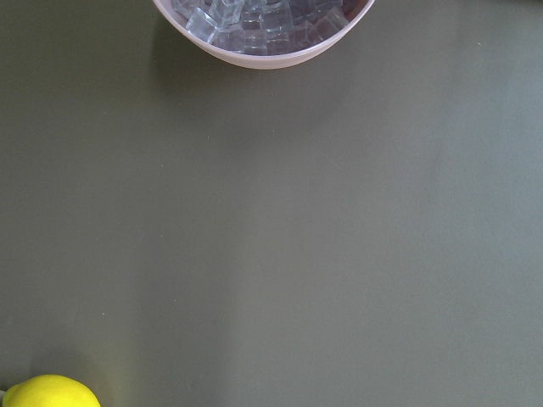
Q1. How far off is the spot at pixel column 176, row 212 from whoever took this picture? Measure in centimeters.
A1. Approximately 38.5 cm

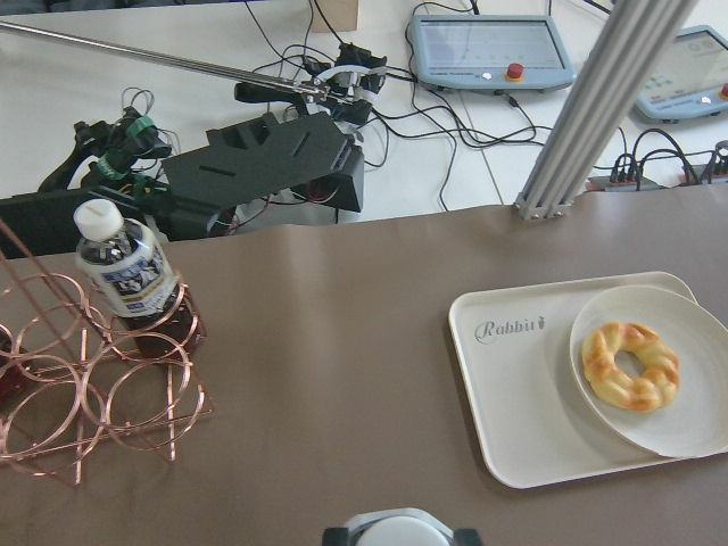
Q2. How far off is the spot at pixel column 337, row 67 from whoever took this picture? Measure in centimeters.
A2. Approximately 87.3 cm

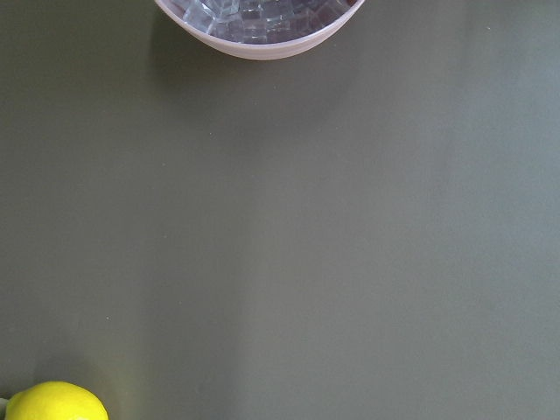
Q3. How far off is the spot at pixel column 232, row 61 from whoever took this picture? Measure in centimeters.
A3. Approximately 39.0 cm

